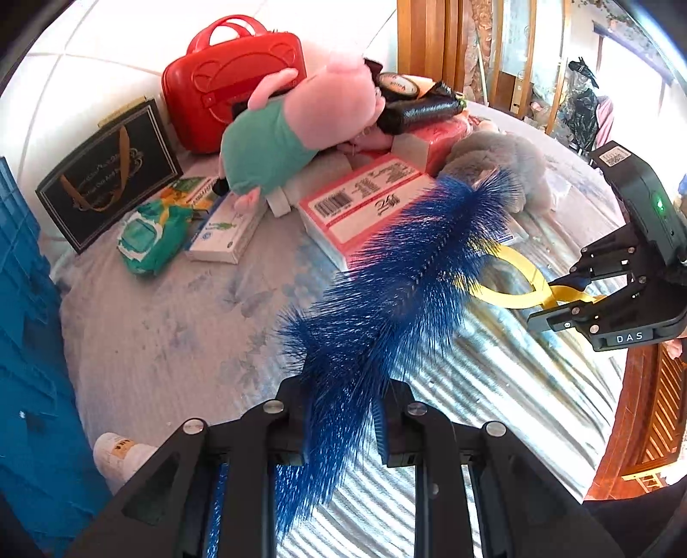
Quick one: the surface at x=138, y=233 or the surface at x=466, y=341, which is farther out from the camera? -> The surface at x=138, y=233.
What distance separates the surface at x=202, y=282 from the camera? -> 25 centimetres.
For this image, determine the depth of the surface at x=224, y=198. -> 31 centimetres.
